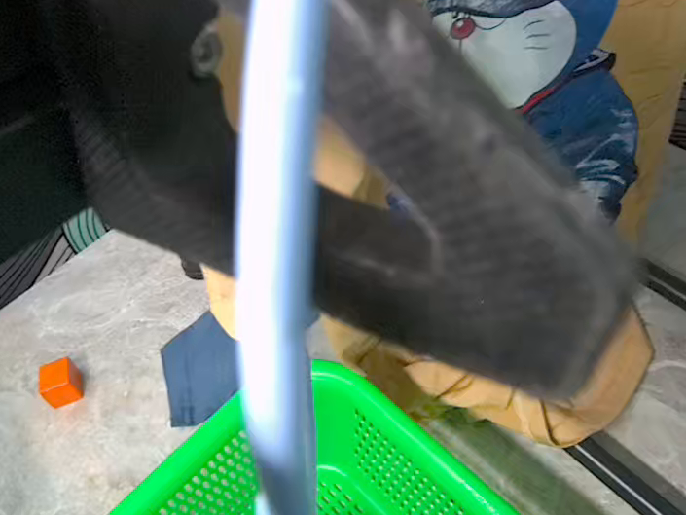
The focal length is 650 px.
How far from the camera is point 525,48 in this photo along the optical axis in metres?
0.41

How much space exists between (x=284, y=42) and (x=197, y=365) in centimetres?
58.8

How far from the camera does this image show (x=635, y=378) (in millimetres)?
545

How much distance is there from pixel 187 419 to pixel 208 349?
6.7 cm

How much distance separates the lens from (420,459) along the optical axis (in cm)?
44.3

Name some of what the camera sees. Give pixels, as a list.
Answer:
- bare pale blue wire hanger [286, 124]

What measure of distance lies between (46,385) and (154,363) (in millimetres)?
101

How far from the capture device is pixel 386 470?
486 millimetres

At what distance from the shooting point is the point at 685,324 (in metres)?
0.58

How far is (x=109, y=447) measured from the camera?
58.1 centimetres

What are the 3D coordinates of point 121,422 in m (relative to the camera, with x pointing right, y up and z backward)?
(-0.207, -0.142, -0.596)

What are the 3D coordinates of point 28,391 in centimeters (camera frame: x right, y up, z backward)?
(-31.4, -12.5, -63.1)

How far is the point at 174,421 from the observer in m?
0.59

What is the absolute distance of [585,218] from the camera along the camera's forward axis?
0.05m
